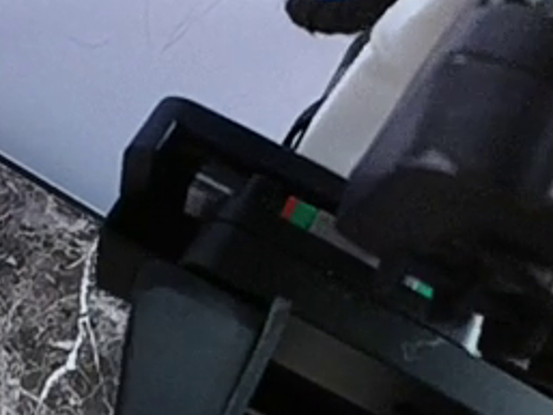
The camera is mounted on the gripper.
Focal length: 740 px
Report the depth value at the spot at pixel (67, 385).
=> 45.0 centimetres
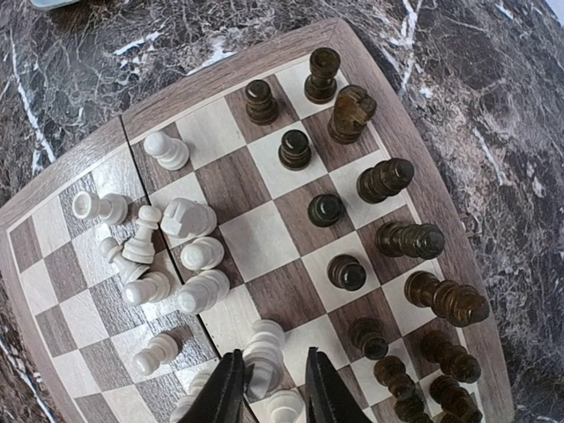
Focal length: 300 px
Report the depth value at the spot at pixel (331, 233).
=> 14.2 centimetres
